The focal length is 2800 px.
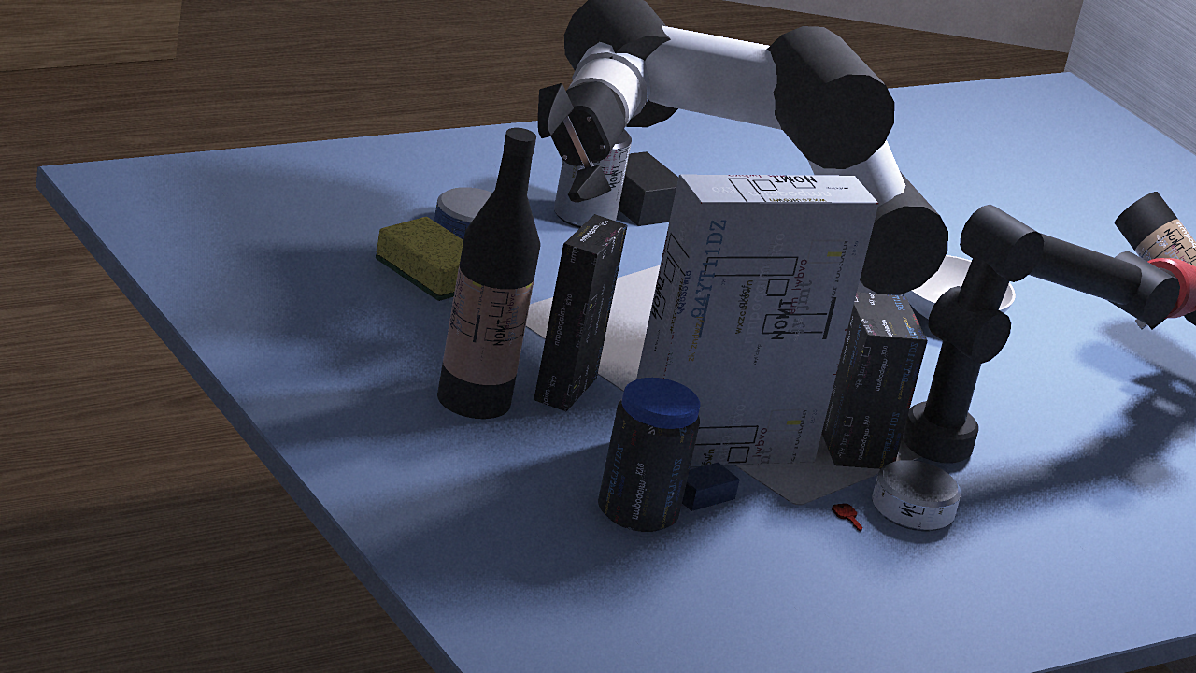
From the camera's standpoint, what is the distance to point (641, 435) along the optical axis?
2645 millimetres

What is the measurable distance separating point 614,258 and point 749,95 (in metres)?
0.231

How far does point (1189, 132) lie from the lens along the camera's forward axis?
148.61 inches

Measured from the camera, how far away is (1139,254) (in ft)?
10.368

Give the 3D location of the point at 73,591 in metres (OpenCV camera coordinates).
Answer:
(-0.681, 0.330, 3.639)

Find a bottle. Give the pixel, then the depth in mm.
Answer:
(492, 292), 2762 mm

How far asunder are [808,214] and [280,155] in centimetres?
81.6

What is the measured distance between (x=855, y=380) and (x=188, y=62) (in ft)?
8.491

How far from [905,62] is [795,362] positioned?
10.033 feet

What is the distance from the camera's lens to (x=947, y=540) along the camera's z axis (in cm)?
278.4

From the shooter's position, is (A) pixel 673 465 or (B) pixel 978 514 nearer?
(A) pixel 673 465

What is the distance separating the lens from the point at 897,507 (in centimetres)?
278.1

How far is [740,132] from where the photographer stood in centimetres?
357.3

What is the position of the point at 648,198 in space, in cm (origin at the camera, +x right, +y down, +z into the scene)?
(5.9, -16.1, 326.9)

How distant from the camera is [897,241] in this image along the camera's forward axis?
9.736 feet

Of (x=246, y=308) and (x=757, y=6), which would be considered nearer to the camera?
(x=246, y=308)

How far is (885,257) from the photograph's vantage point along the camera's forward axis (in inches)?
117.05

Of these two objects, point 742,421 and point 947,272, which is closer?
point 742,421
